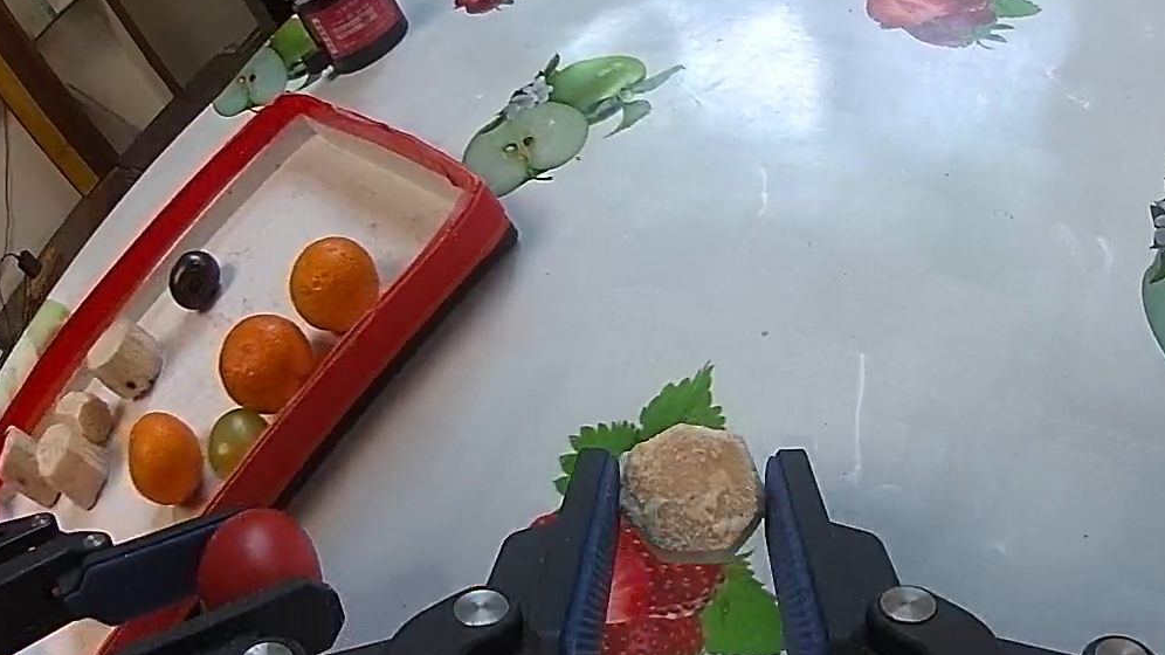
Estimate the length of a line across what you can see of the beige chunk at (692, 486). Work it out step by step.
Actual size: about 2.3 cm
Opposite edges: (692, 426), (692, 562)
Size in pixels = 562 - 426 = 136 px
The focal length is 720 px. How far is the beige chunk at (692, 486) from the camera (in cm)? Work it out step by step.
Distance = focal length * actual size / size in pixels = 720 * 2.3 / 136 = 12.2 cm
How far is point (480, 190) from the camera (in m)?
0.23
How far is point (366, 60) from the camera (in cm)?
39.6
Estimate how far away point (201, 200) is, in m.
0.32
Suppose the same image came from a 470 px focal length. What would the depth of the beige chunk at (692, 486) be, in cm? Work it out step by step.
Distance = focal length * actual size / size in pixels = 470 * 2.3 / 136 = 7.9 cm
